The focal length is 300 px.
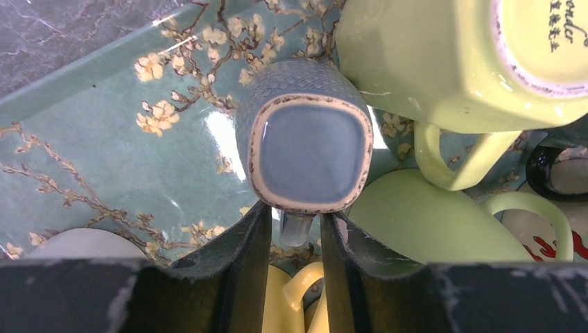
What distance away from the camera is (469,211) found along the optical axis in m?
0.145

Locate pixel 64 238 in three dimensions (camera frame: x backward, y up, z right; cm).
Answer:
(-19.7, -4.7, -15.6)

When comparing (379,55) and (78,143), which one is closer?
(379,55)

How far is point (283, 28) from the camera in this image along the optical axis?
0.170 metres

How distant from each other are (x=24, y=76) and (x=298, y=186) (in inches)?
7.43

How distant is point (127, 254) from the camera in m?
0.200

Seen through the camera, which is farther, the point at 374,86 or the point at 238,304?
the point at 374,86

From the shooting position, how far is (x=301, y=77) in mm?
102

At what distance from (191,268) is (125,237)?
17.0 cm

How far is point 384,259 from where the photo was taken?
0.250 ft

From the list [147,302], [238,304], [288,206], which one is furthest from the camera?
[288,206]

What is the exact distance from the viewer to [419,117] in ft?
0.371

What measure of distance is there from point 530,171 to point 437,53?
0.158 m

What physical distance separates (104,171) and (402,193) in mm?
185

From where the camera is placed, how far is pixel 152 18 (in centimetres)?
16.9

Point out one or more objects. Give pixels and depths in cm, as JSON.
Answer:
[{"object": "blue mug", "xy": [306, 148], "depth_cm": 9.5}, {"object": "teal blossom-patterned tray", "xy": [83, 91], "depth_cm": 17.5}]

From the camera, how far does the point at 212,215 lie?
0.204m

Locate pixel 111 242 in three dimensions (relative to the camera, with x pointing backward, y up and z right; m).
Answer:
(-0.198, -0.050, -0.125)
